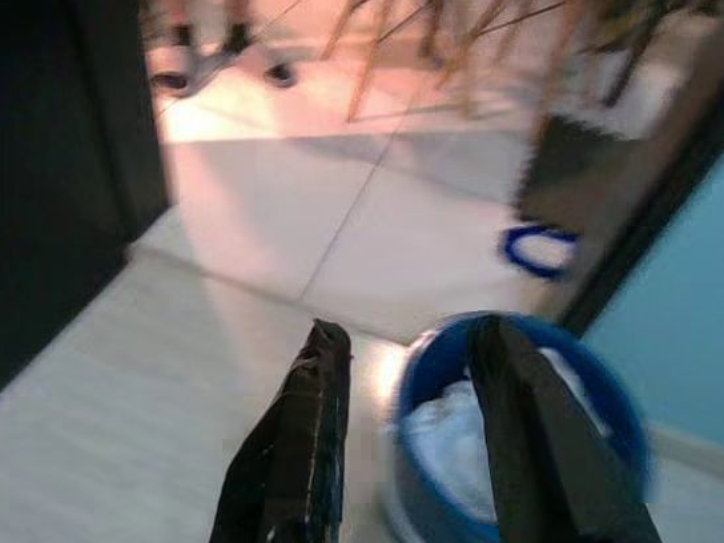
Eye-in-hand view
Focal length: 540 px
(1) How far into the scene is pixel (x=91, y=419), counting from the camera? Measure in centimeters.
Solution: 84.6 centimeters
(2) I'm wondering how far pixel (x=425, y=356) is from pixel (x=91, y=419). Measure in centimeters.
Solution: 55.1 centimeters
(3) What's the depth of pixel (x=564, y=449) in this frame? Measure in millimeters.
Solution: 70 millimeters
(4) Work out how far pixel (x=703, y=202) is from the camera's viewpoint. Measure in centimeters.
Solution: 62.1 centimeters
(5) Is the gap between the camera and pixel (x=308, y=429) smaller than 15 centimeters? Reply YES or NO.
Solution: YES
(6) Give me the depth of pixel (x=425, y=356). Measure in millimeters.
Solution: 642 millimeters
